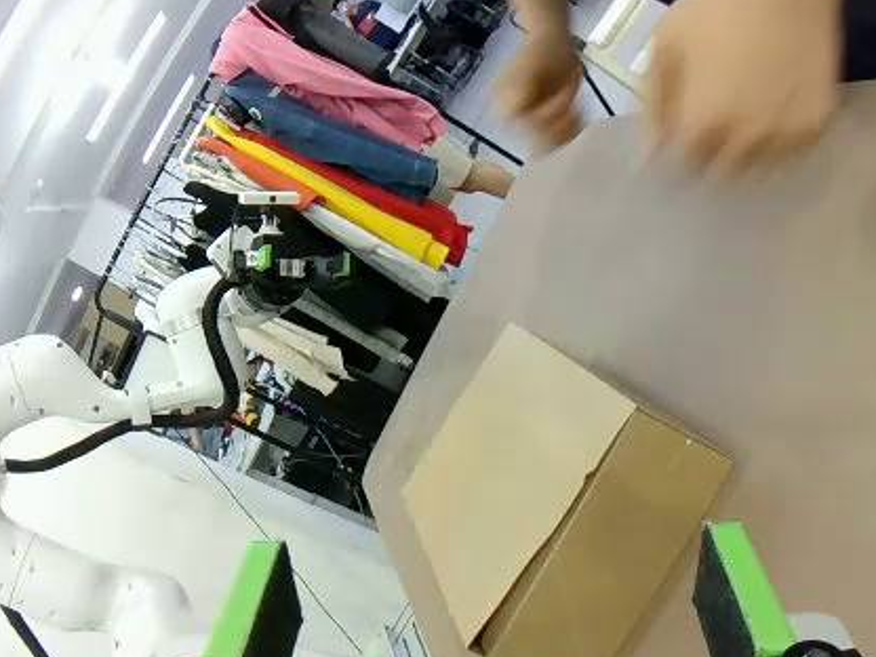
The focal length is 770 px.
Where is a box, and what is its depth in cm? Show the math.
Pixel: (554, 498)
Edges: (467, 644), (622, 395)
Size in pixels = √((622 − 467)² + (644 − 395)²) = 293 px
Real size ≈ 17.8 cm
Depth = focal length × real size ÷ size in pixels = 770 × 17.8 ÷ 293 = 46.8 cm
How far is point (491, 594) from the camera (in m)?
0.449
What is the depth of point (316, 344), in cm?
210.5
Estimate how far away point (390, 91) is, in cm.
212.5
